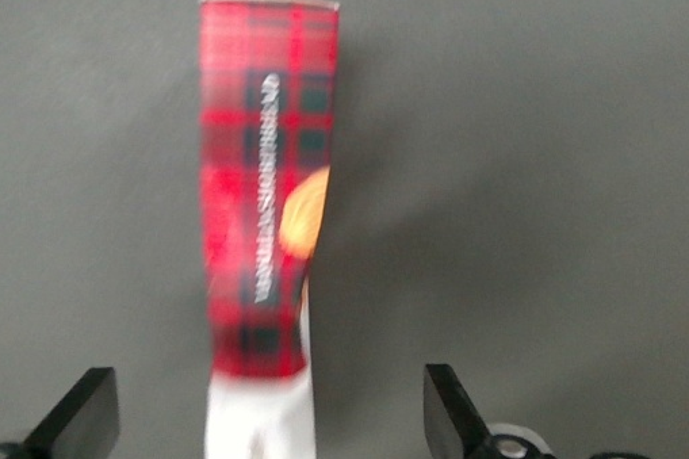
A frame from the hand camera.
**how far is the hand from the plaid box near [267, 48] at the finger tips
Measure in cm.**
approx. 9.8 cm

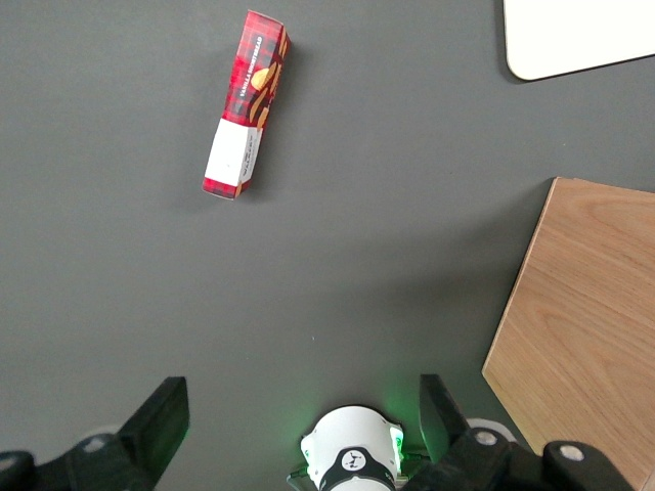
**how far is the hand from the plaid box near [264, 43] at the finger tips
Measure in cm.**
approx. 40.3 cm

